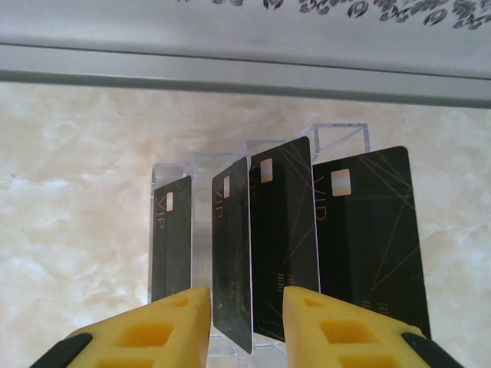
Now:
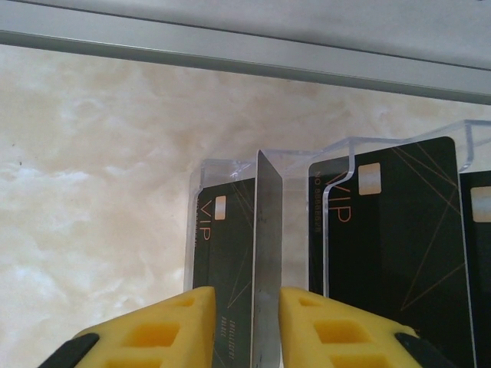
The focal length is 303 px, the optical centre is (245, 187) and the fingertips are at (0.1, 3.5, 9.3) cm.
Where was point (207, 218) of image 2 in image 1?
[162, 211]
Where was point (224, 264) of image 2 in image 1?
[173, 245]
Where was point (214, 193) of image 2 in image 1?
[165, 190]
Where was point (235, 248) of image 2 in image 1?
[179, 231]
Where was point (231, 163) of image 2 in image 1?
[180, 166]
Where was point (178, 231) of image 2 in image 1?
[142, 223]
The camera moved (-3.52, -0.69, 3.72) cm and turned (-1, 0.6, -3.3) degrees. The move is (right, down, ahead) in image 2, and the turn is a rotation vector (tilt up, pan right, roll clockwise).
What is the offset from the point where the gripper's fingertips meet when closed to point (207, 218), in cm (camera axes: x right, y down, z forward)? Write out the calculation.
Same point in image 1: (162, 211)
Lens distortion: small
Corrected for the turn = (162, 211) rotated by (1, -0.6, 3.3) degrees = (158, 201)
Disparity in x = 158 - 207 = -49 px
Pixels from centre = 158 - 245 = -87 px
Depth = (focal length * move right - pixels from centre * move ahead) / disparity = (303 * (-3.52) - (-87) * 3.72) / (-49) = (-1066.56 - (-323.64)) / (-49) = -742.92 / (-49) = 15.2 cm
Right of the camera = (x - centre x) * depth / focal length = (207 - 245) * 15.2 / 303 = -1.9 cm
Down from the camera = (y - centre y) * depth / focal length = (218 - 187) * 15.2 / 303 = 1.6 cm
From the fingertips = (right, down, depth) - fingertips = (-1.9, 1.6, 15.2) - (0.1, 3.5, 9.3) = (-2.0, -1.9, 5.9) cm
Between the fingers? no
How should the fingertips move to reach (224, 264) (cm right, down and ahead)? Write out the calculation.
Same point in image 1: (173, 245)
Lens distortion: small
Corrected for the turn = (173, 245) rotated by (1, -0.6, 3.3) degrees = (167, 235)
Disparity in x = 167 - 224 = -57 px
Pixels from centre = 167 - 245 = -78 px
Depth = (focal length * move right - pixels from centre * move ahead) / disparity = (303 * (-3.52) - (-78) * 3.72) / (-57) = (-1066.56 - (-290.16)) / (-57) = -776.4 / (-57) = 13.6 cm
Right of the camera = (x - centre x) * depth / focal length = (224 - 245) * 13.6 / 303 = -0.9 cm
Down from the camera = (y - centre y) * depth / focal length = (264 - 187) * 13.6 / 303 = 3.5 cm
From the fingertips = (right, down, depth) - fingertips = (-0.9, 3.5, 13.6) - (0.1, 3.5, 9.3) = (-1.0, 0.0, 4.3) cm
Between the fingers? no
